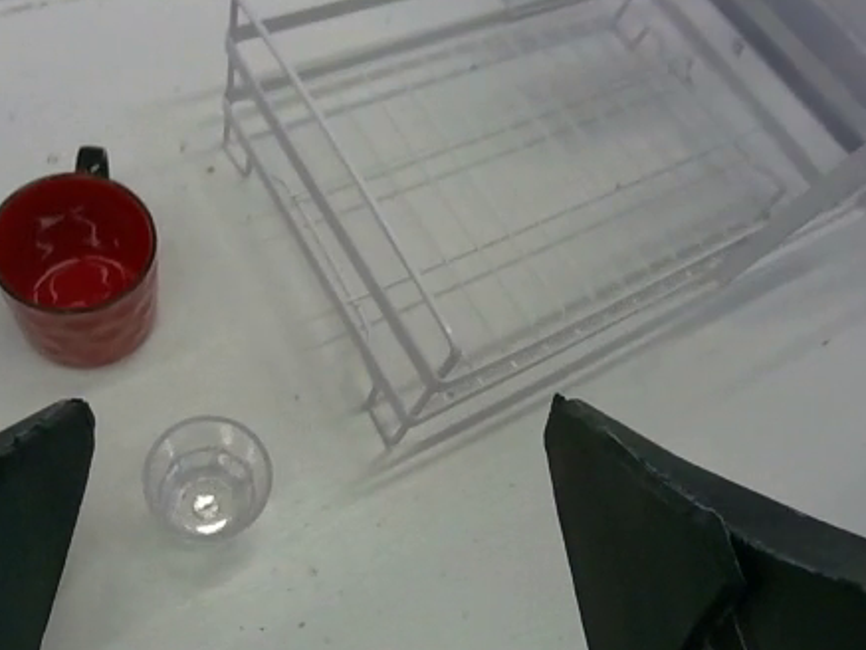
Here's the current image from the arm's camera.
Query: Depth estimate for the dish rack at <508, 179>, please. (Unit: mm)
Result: It's roughly 598 millimeters from the lens.
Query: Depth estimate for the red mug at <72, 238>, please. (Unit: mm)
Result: It's roughly 466 millimeters from the lens.
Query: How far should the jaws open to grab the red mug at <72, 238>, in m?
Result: 0.086 meters
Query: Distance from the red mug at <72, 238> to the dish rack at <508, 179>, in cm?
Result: Close to 32.4 centimeters.
